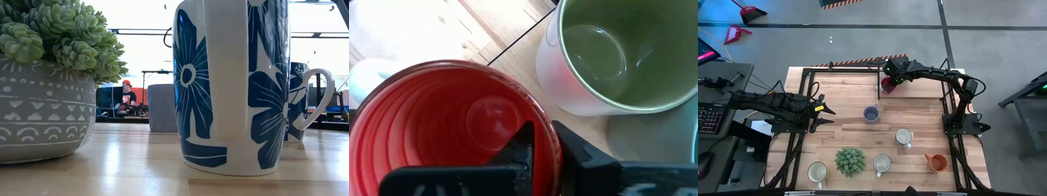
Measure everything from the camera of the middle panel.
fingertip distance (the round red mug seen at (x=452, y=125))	0.07 m
